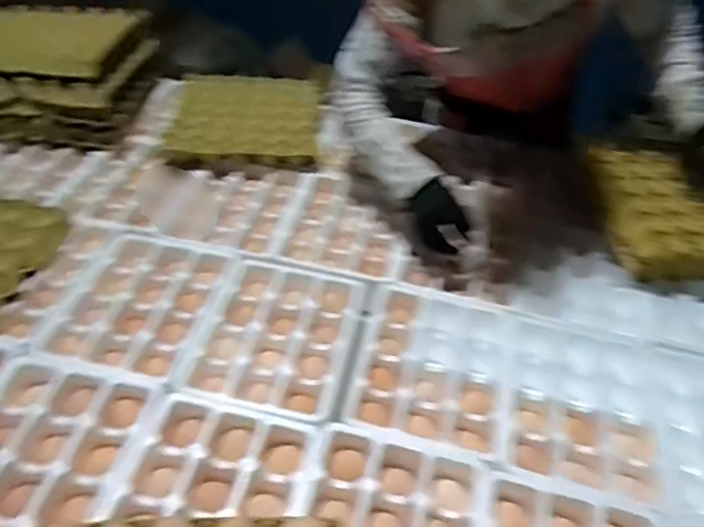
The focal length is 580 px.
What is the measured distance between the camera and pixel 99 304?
791 mm

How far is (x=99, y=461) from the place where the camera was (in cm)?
63.6

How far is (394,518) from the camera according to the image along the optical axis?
0.623 metres

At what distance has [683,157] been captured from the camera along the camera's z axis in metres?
0.980

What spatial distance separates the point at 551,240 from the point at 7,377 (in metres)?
0.883

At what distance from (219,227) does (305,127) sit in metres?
0.300

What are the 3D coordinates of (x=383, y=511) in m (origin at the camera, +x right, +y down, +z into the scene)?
(0.034, 0.267, 0.624)

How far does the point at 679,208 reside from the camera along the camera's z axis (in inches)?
35.84

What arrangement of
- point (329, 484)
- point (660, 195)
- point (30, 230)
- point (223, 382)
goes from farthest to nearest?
1. point (660, 195)
2. point (30, 230)
3. point (223, 382)
4. point (329, 484)

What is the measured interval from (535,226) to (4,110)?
945 mm

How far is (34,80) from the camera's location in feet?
3.134

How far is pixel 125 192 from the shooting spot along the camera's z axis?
3.209 ft

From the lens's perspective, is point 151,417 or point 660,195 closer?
point 151,417

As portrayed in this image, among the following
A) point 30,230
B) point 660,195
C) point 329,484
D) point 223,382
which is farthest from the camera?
point 660,195

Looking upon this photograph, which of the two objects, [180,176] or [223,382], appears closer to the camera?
[223,382]

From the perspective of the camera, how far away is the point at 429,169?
0.872 m

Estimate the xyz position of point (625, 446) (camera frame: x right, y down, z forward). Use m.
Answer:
(0.323, 0.216, 0.684)

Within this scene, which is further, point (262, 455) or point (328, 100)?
point (328, 100)

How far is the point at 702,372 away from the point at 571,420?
24.1 cm

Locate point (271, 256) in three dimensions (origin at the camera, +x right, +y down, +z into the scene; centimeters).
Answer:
(-12.2, -1.0, 87.3)

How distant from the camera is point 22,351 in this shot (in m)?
0.709

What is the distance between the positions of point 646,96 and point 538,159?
0.210 m

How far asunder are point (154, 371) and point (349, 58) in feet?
1.869
